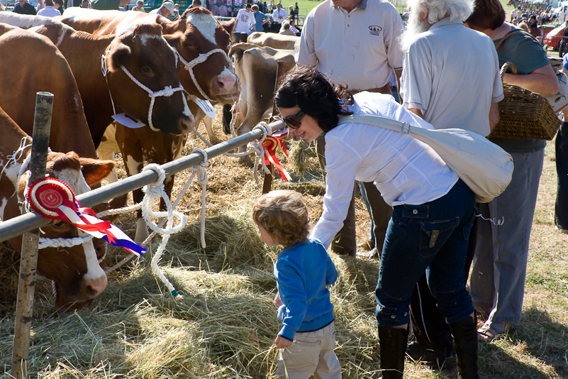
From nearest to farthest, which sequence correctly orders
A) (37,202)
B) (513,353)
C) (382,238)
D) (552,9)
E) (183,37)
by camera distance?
(37,202) → (513,353) → (382,238) → (183,37) → (552,9)

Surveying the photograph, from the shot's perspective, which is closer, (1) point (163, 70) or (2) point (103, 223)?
(2) point (103, 223)

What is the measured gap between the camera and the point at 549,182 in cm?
660

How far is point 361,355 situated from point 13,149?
217 centimetres

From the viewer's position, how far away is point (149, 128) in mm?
4066

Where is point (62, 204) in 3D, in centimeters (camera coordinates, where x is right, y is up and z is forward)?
(-75, -5, 164)

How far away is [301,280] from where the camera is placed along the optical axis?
6.68 ft

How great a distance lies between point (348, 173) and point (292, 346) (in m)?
0.81

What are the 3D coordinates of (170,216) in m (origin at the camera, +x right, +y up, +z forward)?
(-0.45, -0.11, 1.93)

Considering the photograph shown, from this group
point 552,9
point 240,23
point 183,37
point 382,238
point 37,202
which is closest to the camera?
point 37,202

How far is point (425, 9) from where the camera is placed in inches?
102

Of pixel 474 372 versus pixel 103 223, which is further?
pixel 474 372

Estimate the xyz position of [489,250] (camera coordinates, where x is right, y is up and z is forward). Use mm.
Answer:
(1403, -418, 3295)

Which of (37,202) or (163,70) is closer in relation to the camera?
(37,202)

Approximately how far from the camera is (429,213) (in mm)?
2107

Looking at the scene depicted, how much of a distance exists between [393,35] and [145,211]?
2.63m

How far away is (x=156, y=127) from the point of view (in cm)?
375

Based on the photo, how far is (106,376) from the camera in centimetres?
207

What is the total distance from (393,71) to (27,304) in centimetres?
332

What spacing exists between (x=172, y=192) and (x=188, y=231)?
1261mm

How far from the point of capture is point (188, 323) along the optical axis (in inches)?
105

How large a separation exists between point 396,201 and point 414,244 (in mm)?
208

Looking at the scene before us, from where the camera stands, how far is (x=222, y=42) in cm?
471
